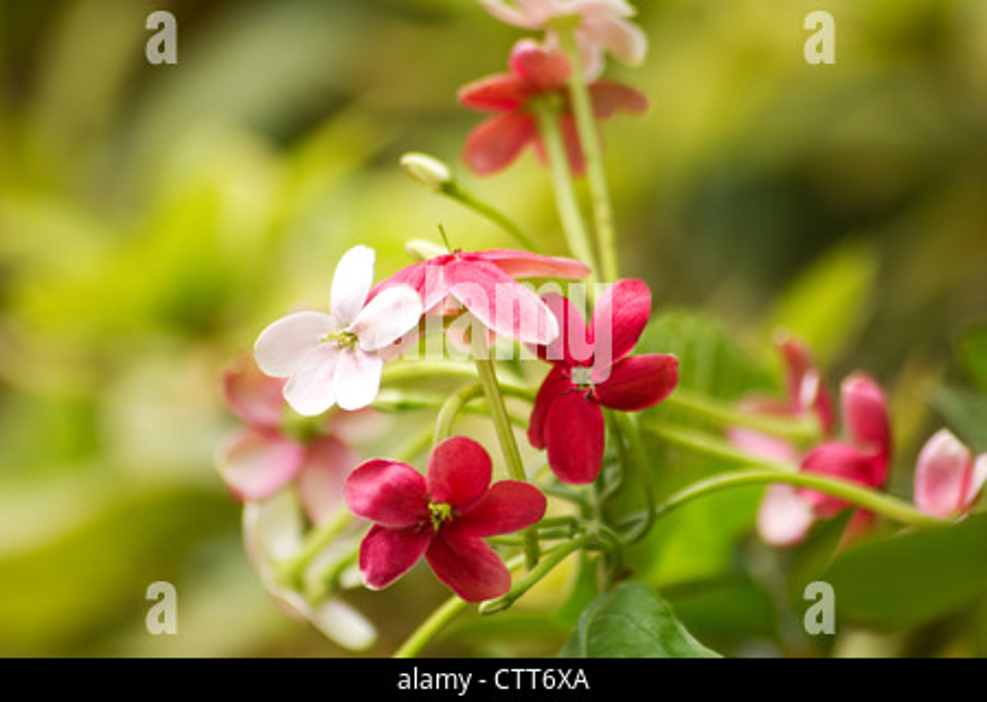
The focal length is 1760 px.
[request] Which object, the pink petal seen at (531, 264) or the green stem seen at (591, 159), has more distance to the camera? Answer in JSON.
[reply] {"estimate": "green stem"}
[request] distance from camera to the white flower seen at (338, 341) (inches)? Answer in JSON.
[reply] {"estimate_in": 11}
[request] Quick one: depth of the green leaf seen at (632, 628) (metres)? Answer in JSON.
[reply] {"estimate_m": 0.28}
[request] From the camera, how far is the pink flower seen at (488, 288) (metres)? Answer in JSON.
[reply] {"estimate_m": 0.26}
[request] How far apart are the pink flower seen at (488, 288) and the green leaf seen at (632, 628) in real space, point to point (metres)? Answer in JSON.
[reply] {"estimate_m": 0.06}
